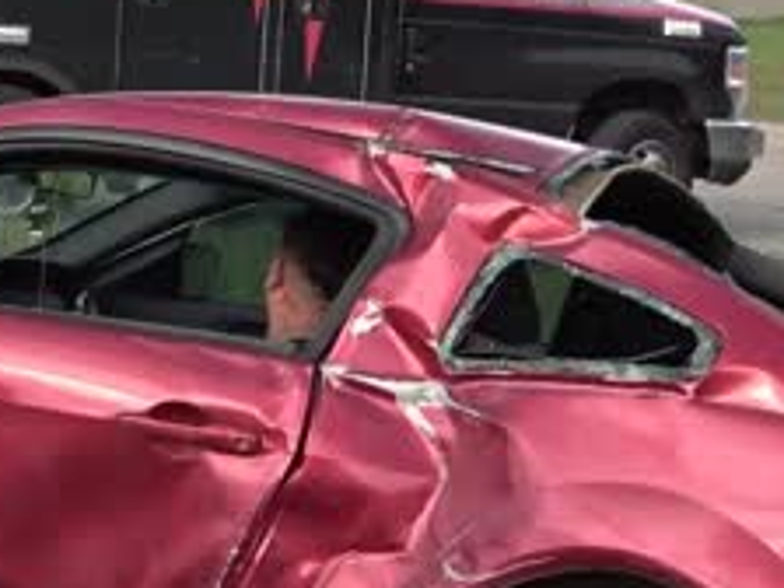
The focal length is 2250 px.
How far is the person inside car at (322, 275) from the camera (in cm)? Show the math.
Edges: (336, 213), (270, 340)
Real span ≈ 27.4 cm
Apparent span = sqrt((336 - 270)^2 + (340 - 213)^2) = 143 px
Distance = focal length * real span / apparent span = 2250 * 27.4 / 143 = 431.1 cm
